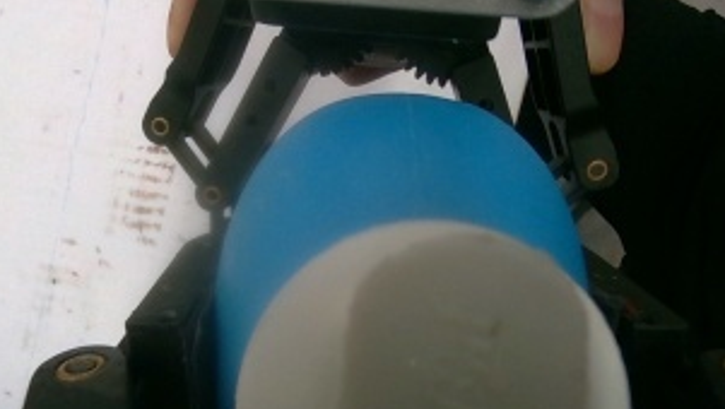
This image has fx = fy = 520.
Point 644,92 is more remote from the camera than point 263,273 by 15.4 inches.
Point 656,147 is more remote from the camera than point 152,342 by 15.3 inches.
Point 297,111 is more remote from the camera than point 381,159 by 11.8 inches.
